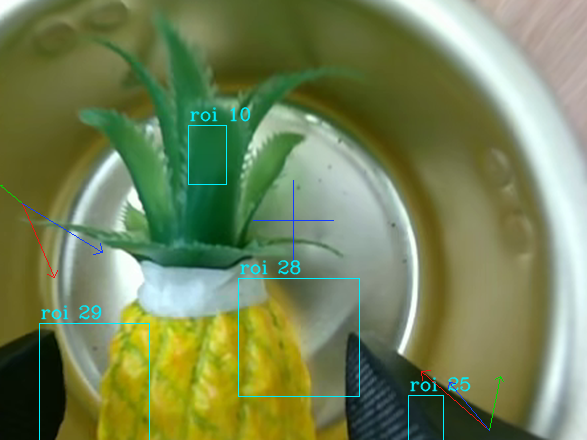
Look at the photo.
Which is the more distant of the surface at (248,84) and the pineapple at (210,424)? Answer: surface at (248,84)
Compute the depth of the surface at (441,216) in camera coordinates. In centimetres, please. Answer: 14.9
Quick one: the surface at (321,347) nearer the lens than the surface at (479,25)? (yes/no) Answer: no
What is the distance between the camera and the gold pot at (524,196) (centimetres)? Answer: 10.6
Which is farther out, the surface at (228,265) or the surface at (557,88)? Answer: surface at (557,88)
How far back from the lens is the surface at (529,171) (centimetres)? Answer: 10.1
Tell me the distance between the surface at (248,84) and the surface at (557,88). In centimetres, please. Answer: 10.3
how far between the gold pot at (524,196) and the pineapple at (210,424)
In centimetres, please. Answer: 7.8
